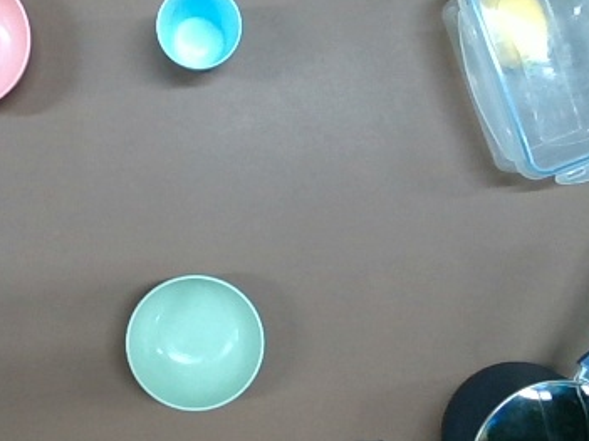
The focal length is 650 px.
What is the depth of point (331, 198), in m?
0.675
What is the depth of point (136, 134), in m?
0.670
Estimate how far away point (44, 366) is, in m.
0.686
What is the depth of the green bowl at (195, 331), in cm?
65.5
